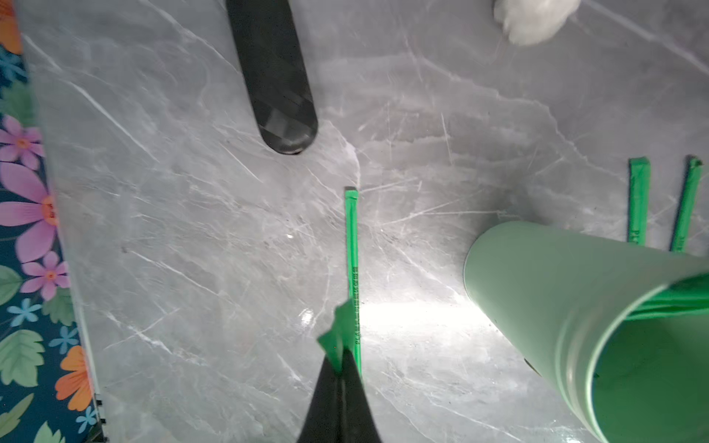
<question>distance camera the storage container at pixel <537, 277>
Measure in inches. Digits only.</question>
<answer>6.6</answer>
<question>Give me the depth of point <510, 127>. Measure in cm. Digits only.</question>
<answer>24.8</answer>
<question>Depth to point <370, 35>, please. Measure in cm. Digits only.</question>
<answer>25.0</answer>
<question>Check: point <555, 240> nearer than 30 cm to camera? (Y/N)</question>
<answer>Y</answer>
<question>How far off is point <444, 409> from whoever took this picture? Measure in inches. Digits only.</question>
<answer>11.6</answer>
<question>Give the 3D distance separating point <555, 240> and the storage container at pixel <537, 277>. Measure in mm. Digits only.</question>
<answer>34</answer>
